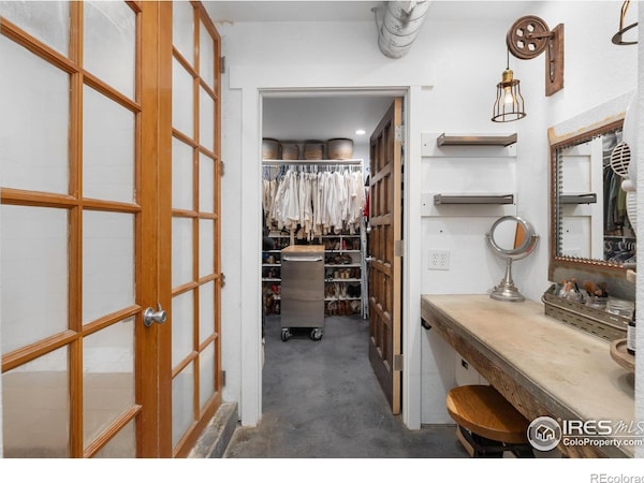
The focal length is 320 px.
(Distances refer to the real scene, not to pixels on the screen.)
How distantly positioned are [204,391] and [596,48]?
245cm

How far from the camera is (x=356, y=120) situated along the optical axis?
3846 mm

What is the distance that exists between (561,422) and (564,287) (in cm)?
85

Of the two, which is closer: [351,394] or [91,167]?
[91,167]

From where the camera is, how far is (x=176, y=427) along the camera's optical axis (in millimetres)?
1403

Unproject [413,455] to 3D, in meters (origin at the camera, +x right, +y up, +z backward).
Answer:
(0.50, -1.17, -1.79)

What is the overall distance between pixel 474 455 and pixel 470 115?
178 cm

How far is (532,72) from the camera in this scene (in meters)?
1.84

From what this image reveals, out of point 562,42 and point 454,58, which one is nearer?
point 562,42

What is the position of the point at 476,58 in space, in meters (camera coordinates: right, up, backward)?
(0.92, 1.10, -1.97)

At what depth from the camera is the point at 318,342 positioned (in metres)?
3.60

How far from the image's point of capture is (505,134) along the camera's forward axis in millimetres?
1976

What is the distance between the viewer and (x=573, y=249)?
1.55m

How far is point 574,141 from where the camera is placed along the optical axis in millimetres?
1524

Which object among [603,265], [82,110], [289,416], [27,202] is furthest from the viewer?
[289,416]

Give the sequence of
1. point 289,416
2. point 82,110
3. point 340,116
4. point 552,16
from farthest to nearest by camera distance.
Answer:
point 340,116
point 289,416
point 552,16
point 82,110

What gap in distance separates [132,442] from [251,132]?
1.62 meters

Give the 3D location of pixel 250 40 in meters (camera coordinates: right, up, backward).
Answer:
(-0.43, 1.21, -1.94)

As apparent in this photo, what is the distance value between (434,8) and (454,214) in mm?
1172

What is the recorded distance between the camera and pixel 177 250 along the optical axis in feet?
4.57

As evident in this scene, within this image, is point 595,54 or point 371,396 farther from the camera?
point 371,396

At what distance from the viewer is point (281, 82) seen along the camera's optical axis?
194cm

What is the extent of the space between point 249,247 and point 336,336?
2199mm
